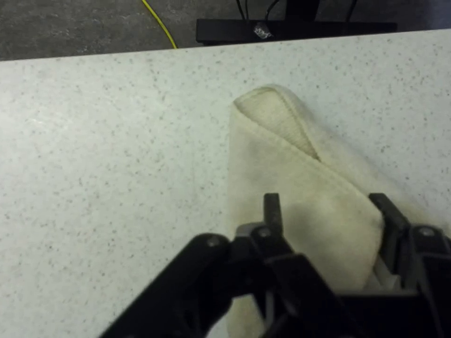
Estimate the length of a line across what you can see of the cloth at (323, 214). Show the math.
True size ≈ 10.2 cm
Opposite edges: (229, 135), (382, 264)
Size in pixels = √((382 - 229)² + (264 - 135)²) = 200 px
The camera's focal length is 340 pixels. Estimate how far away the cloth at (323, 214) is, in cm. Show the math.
Distance from the camera = focal length · true size / size in pixels = 340 · 10.2 / 200 = 17.3 cm
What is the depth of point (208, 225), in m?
0.202
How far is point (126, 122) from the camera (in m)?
0.208
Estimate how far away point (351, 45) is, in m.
0.211
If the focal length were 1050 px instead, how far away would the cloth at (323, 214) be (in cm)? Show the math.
Distance from the camera = focal length · true size / size in pixels = 1050 · 10.2 / 200 = 53.5 cm
